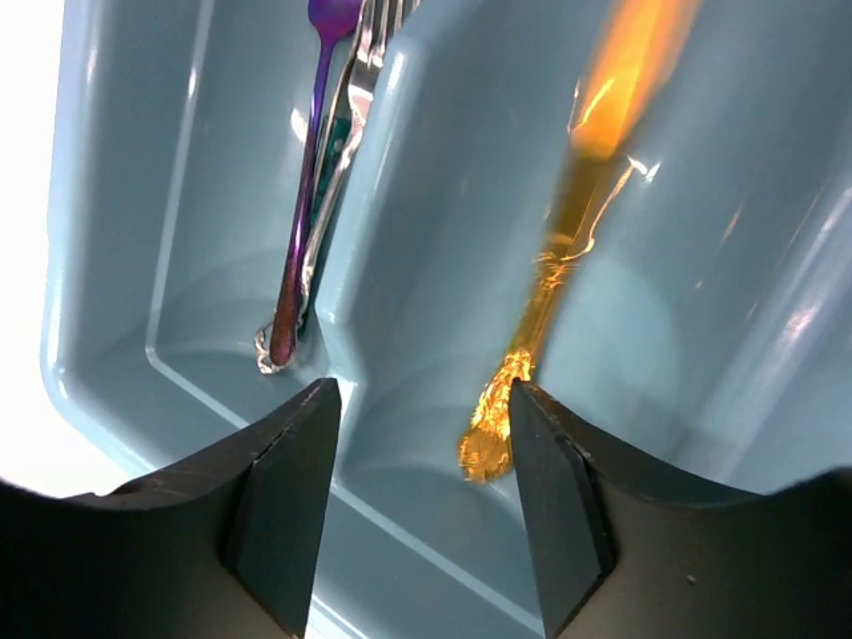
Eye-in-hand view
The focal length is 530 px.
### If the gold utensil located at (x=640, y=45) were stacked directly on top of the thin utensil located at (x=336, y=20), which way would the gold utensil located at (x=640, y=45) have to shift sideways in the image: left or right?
Left.

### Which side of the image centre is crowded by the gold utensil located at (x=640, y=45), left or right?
Right.

